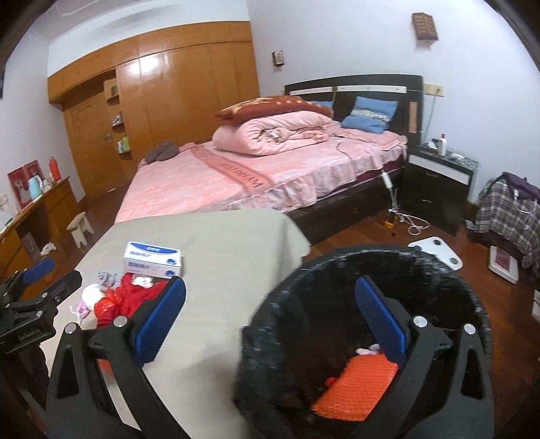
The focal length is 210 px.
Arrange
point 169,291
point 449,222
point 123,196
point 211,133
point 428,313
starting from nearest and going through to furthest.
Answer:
1. point 169,291
2. point 428,313
3. point 449,222
4. point 123,196
5. point 211,133

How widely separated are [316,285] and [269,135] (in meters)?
1.047

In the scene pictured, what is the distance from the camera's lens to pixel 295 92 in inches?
89.48

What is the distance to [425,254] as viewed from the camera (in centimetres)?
26.3

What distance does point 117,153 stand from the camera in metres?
2.703

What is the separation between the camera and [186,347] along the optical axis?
0.727 ft

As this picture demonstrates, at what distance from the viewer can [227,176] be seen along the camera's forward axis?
3.117ft

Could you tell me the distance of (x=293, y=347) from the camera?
232 mm

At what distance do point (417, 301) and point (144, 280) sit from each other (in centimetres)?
47.2

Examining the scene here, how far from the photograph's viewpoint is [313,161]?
101.0 cm

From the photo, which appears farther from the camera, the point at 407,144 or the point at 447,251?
the point at 407,144

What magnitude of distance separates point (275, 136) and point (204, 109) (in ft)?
7.717

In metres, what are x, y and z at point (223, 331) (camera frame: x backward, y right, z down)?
(-0.244, -0.063, 0.146)

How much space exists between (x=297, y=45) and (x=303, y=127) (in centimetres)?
173.9

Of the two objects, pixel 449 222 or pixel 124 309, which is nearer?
pixel 124 309

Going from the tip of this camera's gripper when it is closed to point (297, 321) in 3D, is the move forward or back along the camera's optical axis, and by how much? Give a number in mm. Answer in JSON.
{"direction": "forward", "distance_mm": 127}

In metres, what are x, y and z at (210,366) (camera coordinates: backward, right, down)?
(-0.199, -0.074, 0.176)

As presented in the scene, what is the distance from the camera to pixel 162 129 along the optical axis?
2620mm

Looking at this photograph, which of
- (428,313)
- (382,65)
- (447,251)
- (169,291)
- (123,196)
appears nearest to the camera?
(169,291)

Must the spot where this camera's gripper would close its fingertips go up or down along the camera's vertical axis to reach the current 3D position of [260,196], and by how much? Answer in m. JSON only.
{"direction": "up", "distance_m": 0.143}

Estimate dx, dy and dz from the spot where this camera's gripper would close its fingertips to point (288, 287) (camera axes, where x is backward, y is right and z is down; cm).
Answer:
(-13.6, 2.2, 5.1)

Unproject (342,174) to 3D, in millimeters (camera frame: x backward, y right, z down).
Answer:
(-1045, 381, -252)

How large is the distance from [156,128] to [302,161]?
2.683 m

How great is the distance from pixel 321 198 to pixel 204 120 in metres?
2.716

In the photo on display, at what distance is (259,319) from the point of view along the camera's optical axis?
0.227 metres

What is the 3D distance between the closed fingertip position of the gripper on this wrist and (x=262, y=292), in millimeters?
186
